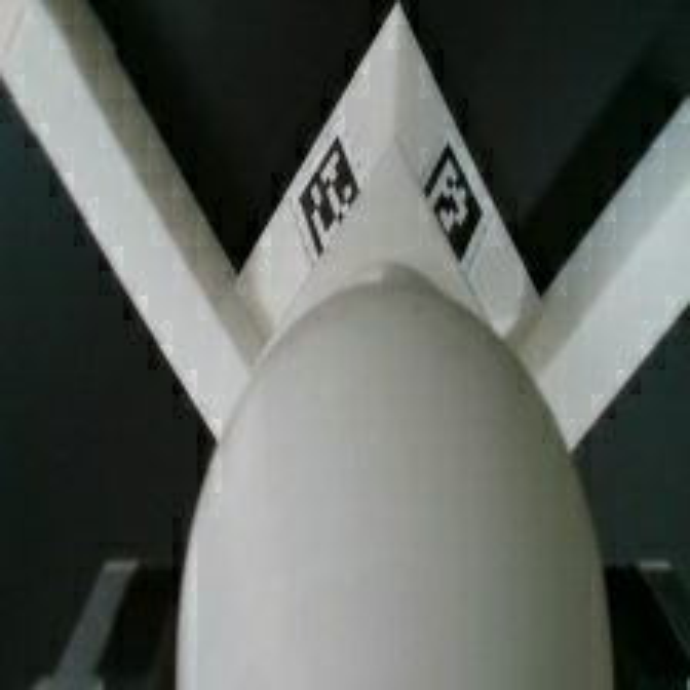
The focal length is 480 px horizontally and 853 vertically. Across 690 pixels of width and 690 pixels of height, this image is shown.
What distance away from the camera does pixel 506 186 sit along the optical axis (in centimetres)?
19.0

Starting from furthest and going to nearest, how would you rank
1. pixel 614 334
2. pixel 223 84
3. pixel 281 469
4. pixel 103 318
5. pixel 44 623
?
pixel 44 623
pixel 103 318
pixel 223 84
pixel 614 334
pixel 281 469

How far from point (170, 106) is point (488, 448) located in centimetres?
16.9

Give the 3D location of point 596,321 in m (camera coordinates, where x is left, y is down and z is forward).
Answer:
(-0.084, -0.003, 0.166)

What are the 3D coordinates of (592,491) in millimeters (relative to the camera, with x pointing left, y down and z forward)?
(-105, 37, 211)

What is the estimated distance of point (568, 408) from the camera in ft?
0.565

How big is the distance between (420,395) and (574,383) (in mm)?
129

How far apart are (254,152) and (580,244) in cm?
13.1

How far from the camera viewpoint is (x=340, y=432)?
0.061 metres

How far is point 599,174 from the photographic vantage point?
18.7cm

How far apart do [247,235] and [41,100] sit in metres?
0.075

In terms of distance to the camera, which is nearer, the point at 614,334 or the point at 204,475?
the point at 614,334

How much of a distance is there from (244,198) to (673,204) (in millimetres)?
153

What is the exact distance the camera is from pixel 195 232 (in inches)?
7.31

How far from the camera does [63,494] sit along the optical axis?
227mm

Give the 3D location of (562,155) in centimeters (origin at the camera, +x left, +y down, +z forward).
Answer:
(-8.1, -4.0, 18.7)

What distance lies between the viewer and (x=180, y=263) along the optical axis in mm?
171

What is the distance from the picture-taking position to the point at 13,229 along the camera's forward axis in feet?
0.676

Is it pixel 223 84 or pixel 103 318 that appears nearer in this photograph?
pixel 223 84

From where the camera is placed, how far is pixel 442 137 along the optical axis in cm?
17.7

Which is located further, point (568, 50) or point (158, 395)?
point (158, 395)

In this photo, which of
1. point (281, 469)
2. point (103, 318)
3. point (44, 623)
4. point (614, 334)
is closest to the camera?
point (281, 469)
